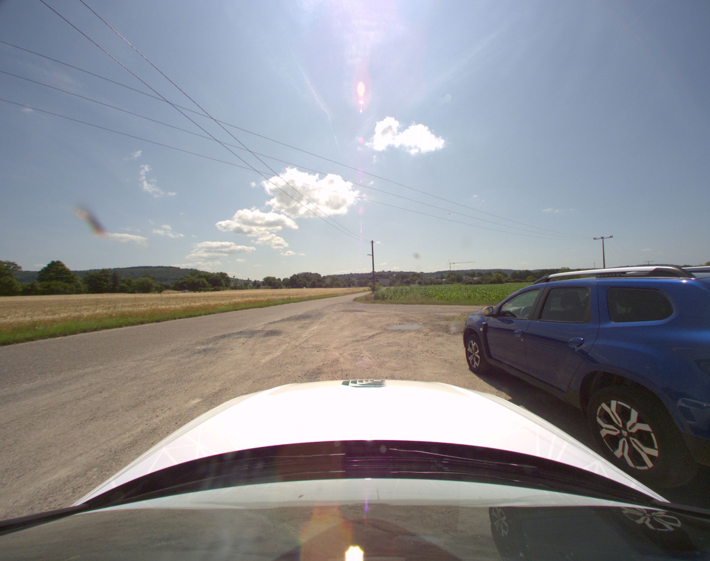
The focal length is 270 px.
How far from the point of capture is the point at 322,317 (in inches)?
498

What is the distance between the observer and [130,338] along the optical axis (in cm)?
788

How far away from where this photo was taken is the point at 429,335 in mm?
7889

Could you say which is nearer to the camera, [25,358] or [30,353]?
[25,358]

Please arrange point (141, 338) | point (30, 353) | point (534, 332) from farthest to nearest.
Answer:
point (141, 338), point (30, 353), point (534, 332)

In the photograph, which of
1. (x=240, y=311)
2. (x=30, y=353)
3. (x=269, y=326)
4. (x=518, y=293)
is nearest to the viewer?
(x=518, y=293)

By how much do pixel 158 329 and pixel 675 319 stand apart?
41.1ft

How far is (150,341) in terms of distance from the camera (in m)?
7.58

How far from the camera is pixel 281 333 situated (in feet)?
28.9

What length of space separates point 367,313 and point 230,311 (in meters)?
8.50

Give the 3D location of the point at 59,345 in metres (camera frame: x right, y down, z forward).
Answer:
(-8.01, 1.74, 7.09)

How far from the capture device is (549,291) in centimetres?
323

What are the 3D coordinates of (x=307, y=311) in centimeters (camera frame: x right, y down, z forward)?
(-315, 195, 1605)

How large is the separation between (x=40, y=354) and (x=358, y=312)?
11384 mm

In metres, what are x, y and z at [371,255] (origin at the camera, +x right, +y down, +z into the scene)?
(1.76, -3.61, 41.22)

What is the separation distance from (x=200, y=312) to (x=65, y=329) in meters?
7.40

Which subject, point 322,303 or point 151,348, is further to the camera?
point 322,303

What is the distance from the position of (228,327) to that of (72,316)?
19.8 ft

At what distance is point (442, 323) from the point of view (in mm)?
10530

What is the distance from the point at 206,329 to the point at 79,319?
5.36m

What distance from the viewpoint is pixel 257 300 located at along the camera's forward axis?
21.9 meters

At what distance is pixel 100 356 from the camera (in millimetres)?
5914
